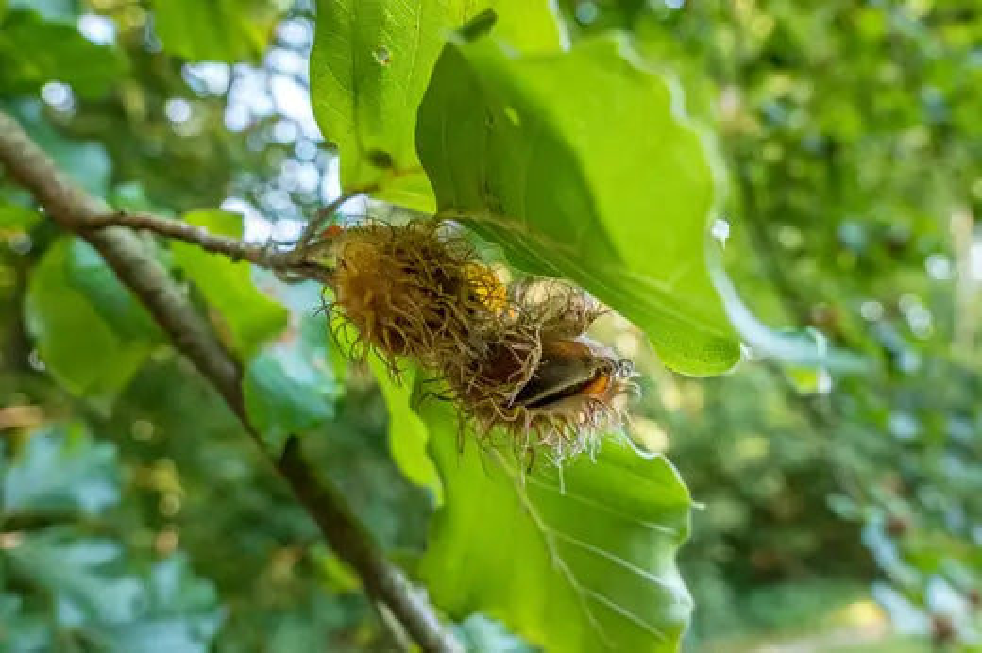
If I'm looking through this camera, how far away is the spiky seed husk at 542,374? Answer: 23.1 cm
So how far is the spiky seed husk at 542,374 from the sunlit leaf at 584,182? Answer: 5.0 cm
